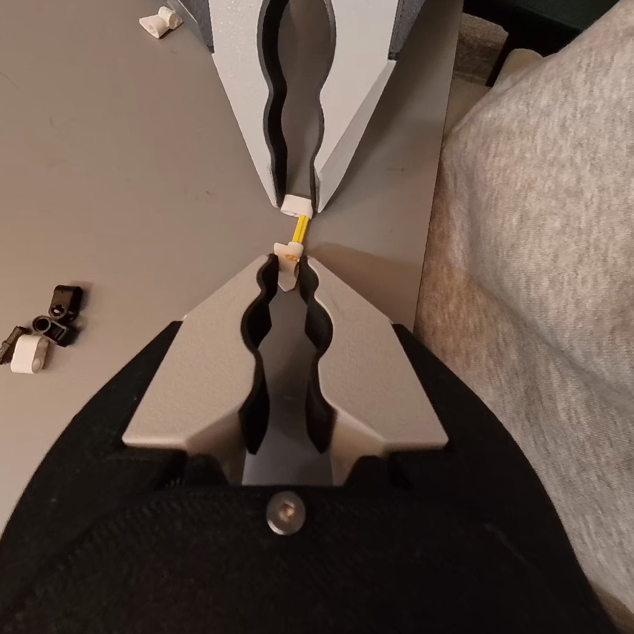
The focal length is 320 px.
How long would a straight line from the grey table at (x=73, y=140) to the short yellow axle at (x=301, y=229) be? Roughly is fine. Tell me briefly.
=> roughly 12 cm
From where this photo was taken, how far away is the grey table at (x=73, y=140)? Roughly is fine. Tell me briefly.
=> Approximately 14 cm.
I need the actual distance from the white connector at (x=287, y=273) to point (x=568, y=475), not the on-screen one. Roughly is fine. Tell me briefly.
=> Looks like 14 cm.
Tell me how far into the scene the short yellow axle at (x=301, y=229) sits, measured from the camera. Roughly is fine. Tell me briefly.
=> Estimated at 15 cm.
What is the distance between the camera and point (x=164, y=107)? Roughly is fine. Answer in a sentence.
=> It's about 15 cm away.
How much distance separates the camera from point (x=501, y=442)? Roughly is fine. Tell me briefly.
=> Looks like 7 cm.
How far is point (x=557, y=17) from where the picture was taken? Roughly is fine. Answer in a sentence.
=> That's 27 cm.
